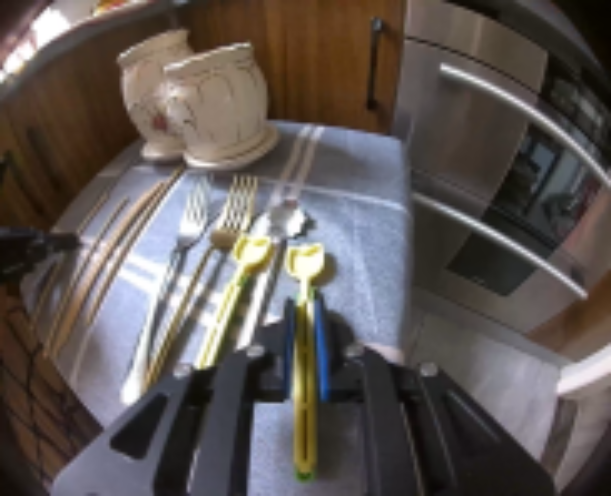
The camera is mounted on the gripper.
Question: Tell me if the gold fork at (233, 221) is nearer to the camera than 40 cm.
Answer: yes

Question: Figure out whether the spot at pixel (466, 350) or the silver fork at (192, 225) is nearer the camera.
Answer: silver fork at (192, 225)

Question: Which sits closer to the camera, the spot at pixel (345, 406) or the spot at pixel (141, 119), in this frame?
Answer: spot at pixel (345, 406)

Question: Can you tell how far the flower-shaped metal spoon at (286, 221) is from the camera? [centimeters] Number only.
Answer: 16.6

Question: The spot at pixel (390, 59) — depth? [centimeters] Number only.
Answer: 22.6

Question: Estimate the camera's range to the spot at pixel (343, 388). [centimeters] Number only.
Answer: 6.4

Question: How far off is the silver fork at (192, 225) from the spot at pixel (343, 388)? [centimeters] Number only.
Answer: 16.2

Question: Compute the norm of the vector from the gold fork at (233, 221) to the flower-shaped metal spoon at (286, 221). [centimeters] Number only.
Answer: 4.2

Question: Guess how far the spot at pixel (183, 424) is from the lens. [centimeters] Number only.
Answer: 4.5

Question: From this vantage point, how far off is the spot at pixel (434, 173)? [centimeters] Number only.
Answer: 32.8

